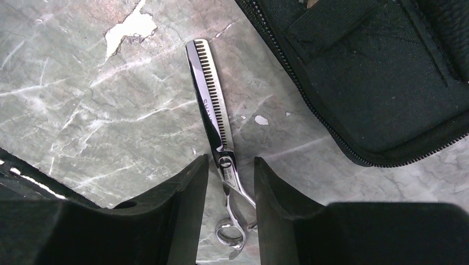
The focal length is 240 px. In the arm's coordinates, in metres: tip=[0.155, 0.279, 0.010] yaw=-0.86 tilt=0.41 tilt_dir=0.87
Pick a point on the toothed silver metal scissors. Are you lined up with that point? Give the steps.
Toothed silver metal scissors: pixel (207, 86)
Spot straight below the gripper: (229, 161)
Gap right in the image ≈ -0.010 m
Gap up in the image ≈ 0.048 m
Image right, in the arm's axes = (cos(yaw), sin(yaw)) = (cos(-0.86), sin(-0.86)) = (0.652, -0.758)
Image up, in the arm's axes = (-sin(yaw), cos(yaw)) = (0.758, 0.652)
Move = gap right * image right + gap up * image up = -0.010 * (0.652, -0.758) + 0.048 * (0.758, 0.652) = (0.030, 0.039) m
New position = tip + move = (0.155, 0.279) + (0.030, 0.039) = (0.185, 0.318) m
Length of the move = sqrt(0.030^2 + 0.039^2) = 0.049 m
Lined up (within 0.02 m)? 0.049 >= 0.02, so no
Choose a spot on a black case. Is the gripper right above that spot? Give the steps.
Black case: pixel (371, 54)
Spot straight below the gripper: (229, 161)
Gap right in the image ≈ 0.068 m
Gap up in the image ≈ 0.065 m
Image right, in the arm's axes = (cos(yaw), sin(yaw)) = (cos(-0.86), sin(-0.86)) = (0.652, -0.758)
Image up, in the arm's axes = (-sin(yaw), cos(yaw)) = (0.758, 0.652)
Move = gap right * image right + gap up * image up = 0.068 * (0.652, -0.758) + 0.065 * (0.758, 0.652) = (0.094, -0.009) m
New position = tip + move = (0.155, 0.279) + (0.094, -0.009) = (0.249, 0.270) m
Length of the move = sqrt(0.094^2 + (-0.009)^2) = 0.094 m
Lined up (within 0.02 m)? 0.094 >= 0.02, so no
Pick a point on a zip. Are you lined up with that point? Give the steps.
Zip: pixel (261, 26)
Spot straight below the gripper: (229, 161)
Gap right in the image ≈ 0.017 m
Gap up in the image ≈ 0.078 m
Image right, in the arm's axes = (cos(yaw), sin(yaw)) = (cos(-0.86), sin(-0.86)) = (0.652, -0.758)
Image up, in the arm's axes = (-sin(yaw), cos(yaw)) = (0.758, 0.652)
Move = gap right * image right + gap up * image up = 0.017 * (0.652, -0.758) + 0.078 * (0.758, 0.652) = (0.070, 0.038) m
New position = tip + move = (0.155, 0.279) + (0.070, 0.038) = (0.225, 0.317) m
Length of the move = sqrt(0.070^2 + 0.038^2) = 0.080 m
Lined up (within 0.02 m)? 0.080 >= 0.02, so no
